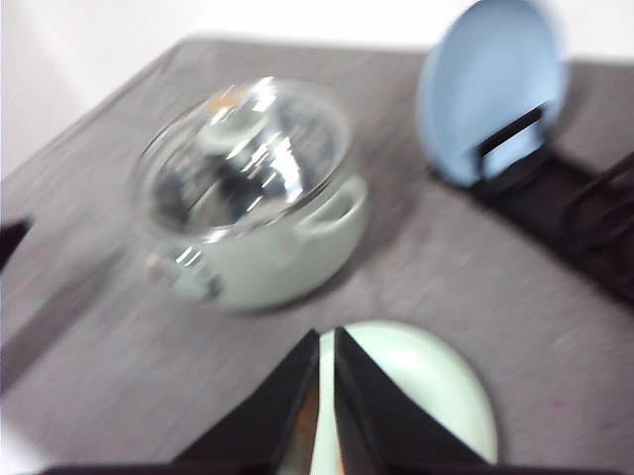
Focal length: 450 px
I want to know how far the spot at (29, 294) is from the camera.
59.9cm
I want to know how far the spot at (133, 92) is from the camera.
93.4cm
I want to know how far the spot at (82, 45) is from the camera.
131.4cm
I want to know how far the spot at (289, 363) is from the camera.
8.9cm
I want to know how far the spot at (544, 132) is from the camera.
53.9cm
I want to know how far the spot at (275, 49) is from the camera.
92.3cm
